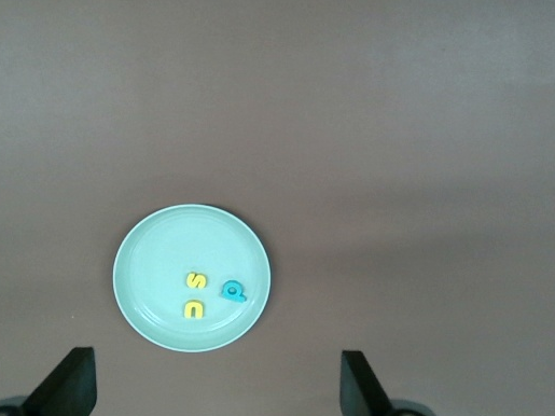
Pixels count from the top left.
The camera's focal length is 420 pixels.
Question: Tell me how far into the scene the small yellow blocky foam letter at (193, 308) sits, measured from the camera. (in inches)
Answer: 21.8 inches

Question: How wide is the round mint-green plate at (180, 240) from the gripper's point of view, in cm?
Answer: 19.7 centimeters

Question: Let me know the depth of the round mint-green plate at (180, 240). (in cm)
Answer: 53.7 centimeters

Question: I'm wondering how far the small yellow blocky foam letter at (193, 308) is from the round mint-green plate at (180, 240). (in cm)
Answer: 9.4 centimeters

